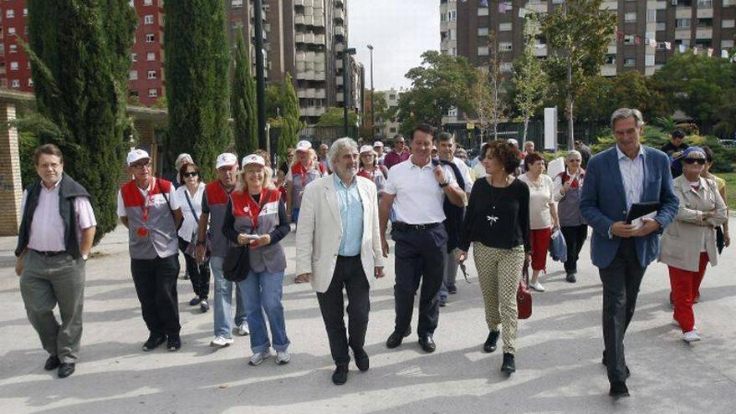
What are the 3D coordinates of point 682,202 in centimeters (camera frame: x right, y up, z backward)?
(300, 4, -569)

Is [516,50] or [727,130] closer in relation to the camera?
[727,130]

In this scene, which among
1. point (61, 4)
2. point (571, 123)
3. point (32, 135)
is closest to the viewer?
point (61, 4)

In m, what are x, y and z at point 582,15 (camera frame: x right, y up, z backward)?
(8.98, 8.01, -25.03)

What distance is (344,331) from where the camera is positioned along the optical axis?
4738 millimetres

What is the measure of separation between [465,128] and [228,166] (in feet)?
144

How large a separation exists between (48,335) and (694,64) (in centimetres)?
6358

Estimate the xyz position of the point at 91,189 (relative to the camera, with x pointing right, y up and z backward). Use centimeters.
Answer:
(-465, 30, -1006)

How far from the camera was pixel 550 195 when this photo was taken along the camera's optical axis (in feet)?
24.0

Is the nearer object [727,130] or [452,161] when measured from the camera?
[452,161]

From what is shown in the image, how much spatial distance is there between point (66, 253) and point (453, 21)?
2946 inches

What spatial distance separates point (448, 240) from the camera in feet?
18.6

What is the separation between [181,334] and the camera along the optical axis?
6.05 metres

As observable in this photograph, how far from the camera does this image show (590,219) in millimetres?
4336

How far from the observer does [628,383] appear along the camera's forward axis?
447cm

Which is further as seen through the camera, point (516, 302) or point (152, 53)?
point (152, 53)

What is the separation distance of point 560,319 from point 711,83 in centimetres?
6070

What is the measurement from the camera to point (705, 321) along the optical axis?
5.95 meters

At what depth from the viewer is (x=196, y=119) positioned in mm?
12266

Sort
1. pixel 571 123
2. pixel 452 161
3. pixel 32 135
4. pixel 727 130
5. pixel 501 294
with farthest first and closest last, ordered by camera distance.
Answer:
pixel 727 130 → pixel 571 123 → pixel 32 135 → pixel 452 161 → pixel 501 294

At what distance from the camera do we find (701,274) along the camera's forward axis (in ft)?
20.3

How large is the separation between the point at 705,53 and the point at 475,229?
66.9m

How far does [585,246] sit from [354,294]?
7.06 m
